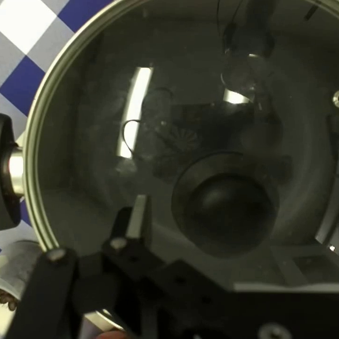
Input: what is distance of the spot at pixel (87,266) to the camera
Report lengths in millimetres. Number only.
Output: 111
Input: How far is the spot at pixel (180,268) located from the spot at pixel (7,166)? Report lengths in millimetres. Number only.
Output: 173
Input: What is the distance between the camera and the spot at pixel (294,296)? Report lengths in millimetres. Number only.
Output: 94
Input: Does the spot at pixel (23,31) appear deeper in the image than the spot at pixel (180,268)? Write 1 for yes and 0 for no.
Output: 1
